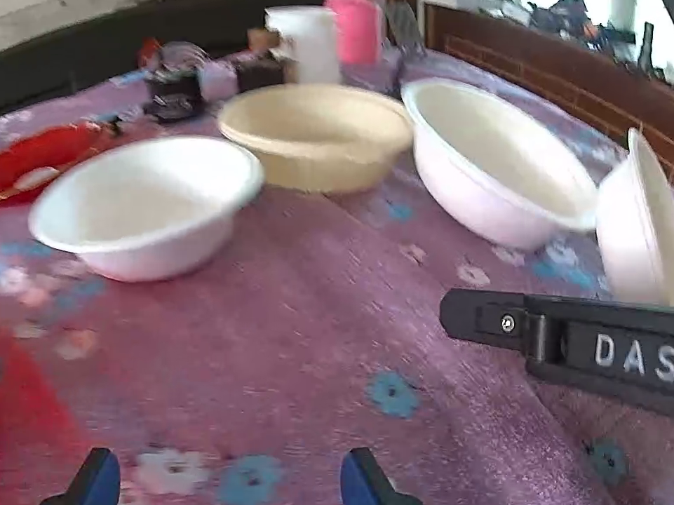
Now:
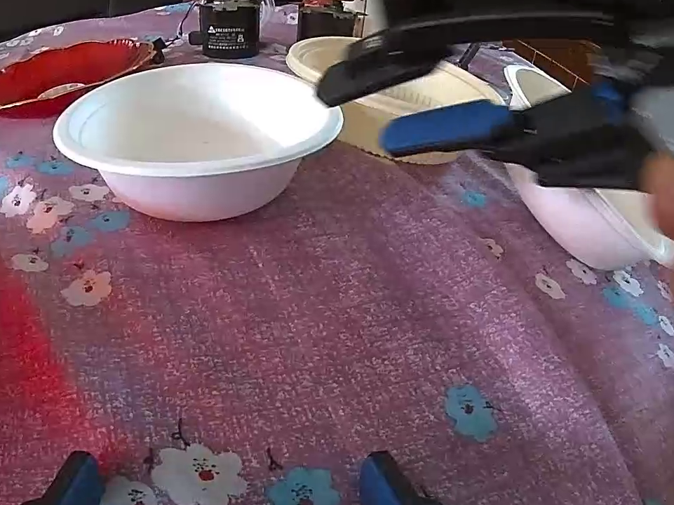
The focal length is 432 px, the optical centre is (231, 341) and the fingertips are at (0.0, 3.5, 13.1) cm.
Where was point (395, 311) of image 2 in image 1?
[323, 323]
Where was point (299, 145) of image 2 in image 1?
[232, 202]
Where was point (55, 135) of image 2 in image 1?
[31, 228]
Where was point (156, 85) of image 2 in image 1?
[112, 170]
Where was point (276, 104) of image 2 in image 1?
[212, 168]
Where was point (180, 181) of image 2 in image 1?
[138, 250]
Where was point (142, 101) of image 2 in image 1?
[102, 186]
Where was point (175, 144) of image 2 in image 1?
[132, 219]
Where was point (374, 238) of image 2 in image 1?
[303, 266]
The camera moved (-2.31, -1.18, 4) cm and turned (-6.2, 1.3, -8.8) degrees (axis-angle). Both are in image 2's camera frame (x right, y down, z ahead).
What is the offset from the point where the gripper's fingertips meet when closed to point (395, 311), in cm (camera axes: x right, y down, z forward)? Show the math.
Same point in image 1: (323, 323)
Lens distortion: too large to triangulate
Depth by eye ≈ 16.1 cm
Right of the camera ≈ 6.5 cm
Down from the camera ≈ -1.2 cm
From the fingertips = (right, down, depth) − fingertips = (6.5, -1.2, 16.1) − (0.0, 3.5, 13.1) = (6.5, -4.7, 3.0) cm
Between the fingers? no
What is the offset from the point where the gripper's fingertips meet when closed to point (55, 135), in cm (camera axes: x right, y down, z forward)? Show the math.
Same point in image 1: (31, 228)
Lens distortion: too large to triangulate
Depth by eye ≈ 16.4 cm
Right of the camera ≈ -7.8 cm
Down from the camera ≈ -9.1 cm
From the fingertips = (right, down, depth) − fingertips = (-7.8, -9.1, 16.4) − (0.0, 3.5, 13.1) = (-7.8, -12.6, 3.3) cm
Between the fingers? no
